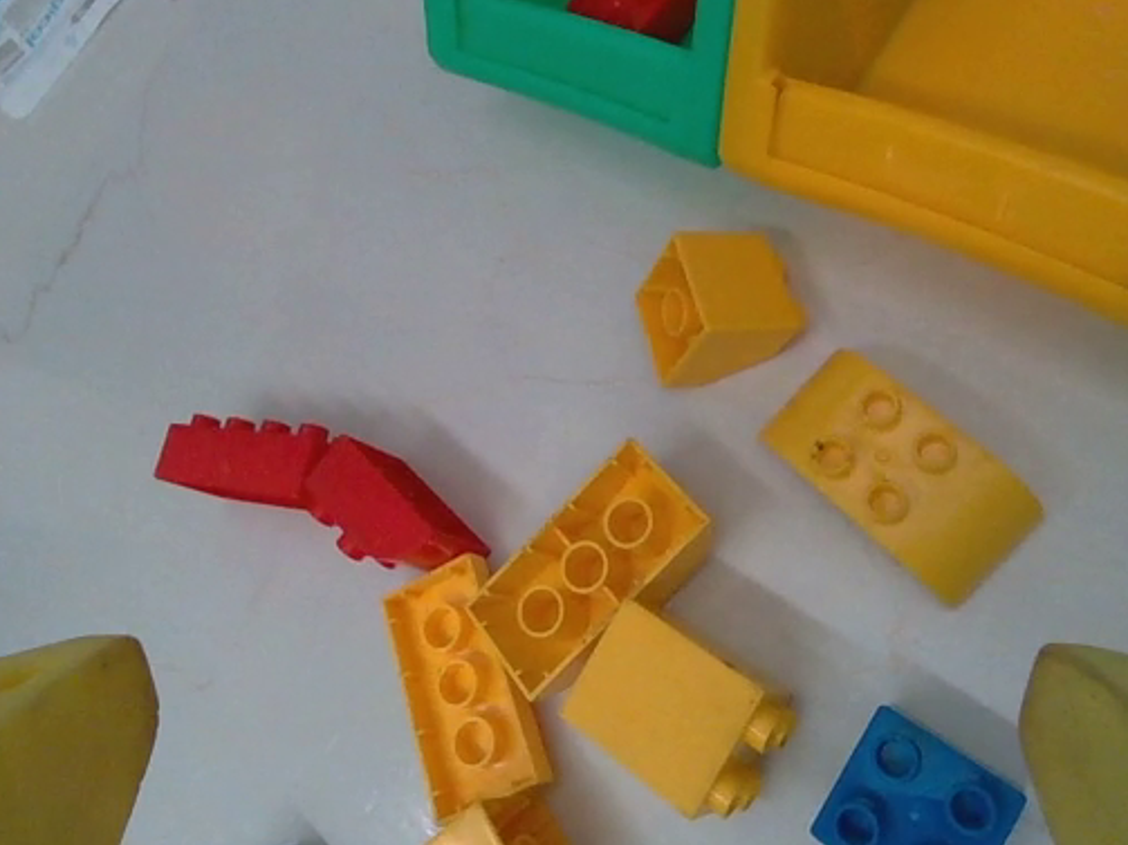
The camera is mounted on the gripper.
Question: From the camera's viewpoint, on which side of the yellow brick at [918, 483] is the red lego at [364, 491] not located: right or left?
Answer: Right.

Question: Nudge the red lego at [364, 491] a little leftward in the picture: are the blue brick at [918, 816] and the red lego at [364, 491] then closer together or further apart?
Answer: Further apart.

